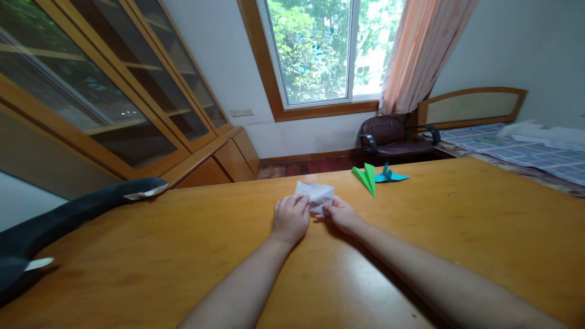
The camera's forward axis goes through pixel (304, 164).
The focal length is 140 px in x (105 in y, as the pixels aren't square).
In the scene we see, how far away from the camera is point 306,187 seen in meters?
0.382

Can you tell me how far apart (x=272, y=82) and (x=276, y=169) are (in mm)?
1273

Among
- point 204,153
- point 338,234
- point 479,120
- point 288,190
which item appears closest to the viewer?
point 338,234

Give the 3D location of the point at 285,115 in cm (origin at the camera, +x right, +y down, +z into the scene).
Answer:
(-20.7, -72.2, 159.6)

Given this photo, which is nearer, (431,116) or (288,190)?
(288,190)

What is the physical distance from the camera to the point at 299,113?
5.204 feet

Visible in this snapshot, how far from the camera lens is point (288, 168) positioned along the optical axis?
1908mm

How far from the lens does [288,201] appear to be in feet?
1.144

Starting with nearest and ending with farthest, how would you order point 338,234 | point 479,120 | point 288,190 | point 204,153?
point 338,234 < point 288,190 < point 204,153 < point 479,120

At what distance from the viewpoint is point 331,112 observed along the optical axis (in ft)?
5.371

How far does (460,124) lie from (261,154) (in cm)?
243.7

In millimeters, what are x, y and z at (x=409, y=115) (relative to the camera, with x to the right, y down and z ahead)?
(1222, -752, 1654)

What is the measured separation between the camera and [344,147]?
195.1 cm

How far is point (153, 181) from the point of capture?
558 millimetres

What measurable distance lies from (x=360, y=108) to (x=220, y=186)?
176.3 centimetres

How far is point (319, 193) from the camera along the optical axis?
1.217 ft

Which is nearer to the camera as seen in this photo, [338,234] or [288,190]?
[338,234]

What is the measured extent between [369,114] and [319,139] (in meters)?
0.693

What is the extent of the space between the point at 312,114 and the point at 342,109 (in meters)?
0.358

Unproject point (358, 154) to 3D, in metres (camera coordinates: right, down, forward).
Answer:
(0.698, -0.169, 1.842)

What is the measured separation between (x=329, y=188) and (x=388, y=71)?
1733 millimetres

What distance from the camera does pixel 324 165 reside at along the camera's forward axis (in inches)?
72.49

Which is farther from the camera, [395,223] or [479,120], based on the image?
[479,120]
